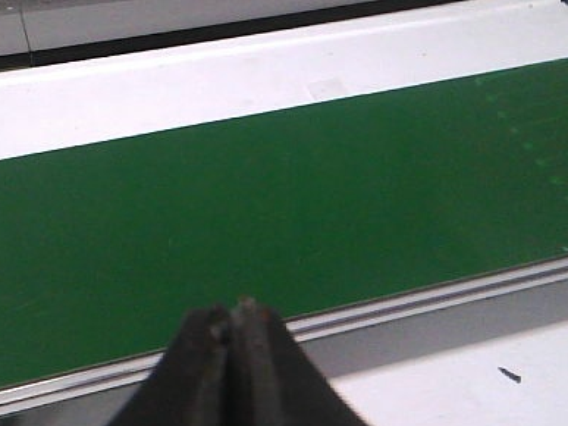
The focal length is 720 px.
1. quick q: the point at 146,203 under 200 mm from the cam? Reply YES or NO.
NO
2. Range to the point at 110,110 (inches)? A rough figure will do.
Roughly 22 in
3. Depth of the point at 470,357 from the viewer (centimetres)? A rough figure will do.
Roughly 43 cm
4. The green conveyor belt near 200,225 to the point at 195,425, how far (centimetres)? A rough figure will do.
Roughly 32 cm
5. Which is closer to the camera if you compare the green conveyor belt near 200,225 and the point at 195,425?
The point at 195,425
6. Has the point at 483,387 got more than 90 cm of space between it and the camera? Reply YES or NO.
NO
